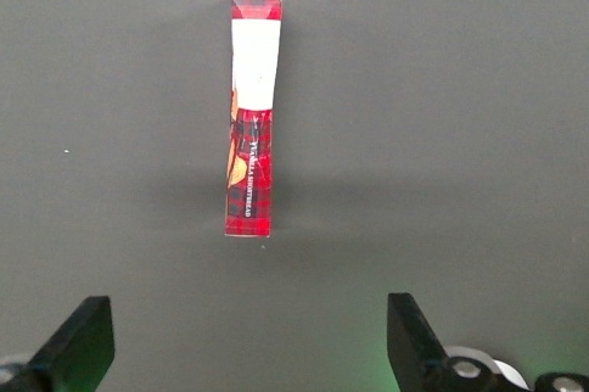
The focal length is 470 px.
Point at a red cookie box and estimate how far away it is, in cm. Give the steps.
Location: (254, 118)
Edges: (230, 114), (271, 115)
Size in the image = sqrt((271 - 230)^2 + (115 - 114)^2) = 41 px
Physical size ≈ 3.6 cm
Depth = focal length * physical size / size in the image = 470 * 3.6 / 41 = 41.3 cm
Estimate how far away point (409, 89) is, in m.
0.508
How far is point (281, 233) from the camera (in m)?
0.546
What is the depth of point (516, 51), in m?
0.503
